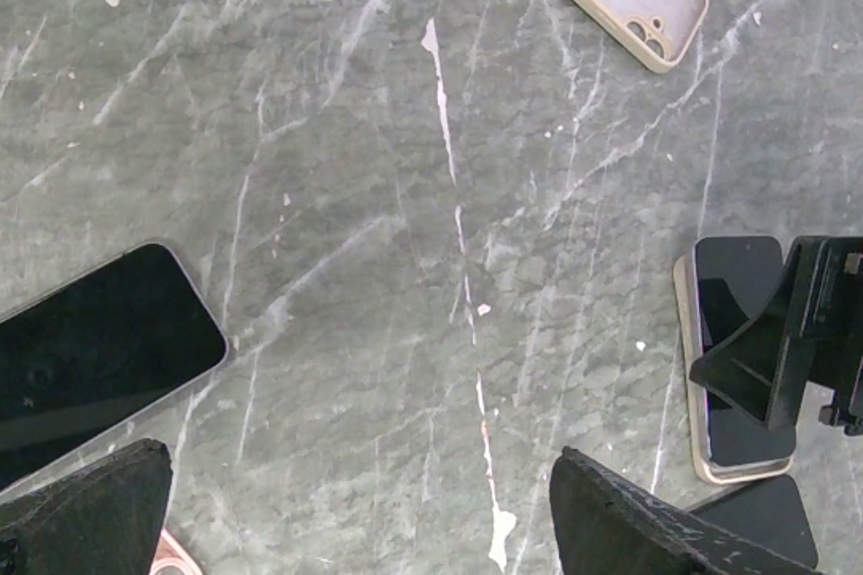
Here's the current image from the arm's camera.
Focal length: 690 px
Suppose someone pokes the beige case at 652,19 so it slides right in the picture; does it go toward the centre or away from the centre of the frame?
Away from the centre
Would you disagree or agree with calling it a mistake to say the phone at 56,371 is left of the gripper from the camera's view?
Disagree
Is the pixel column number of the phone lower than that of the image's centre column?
Yes
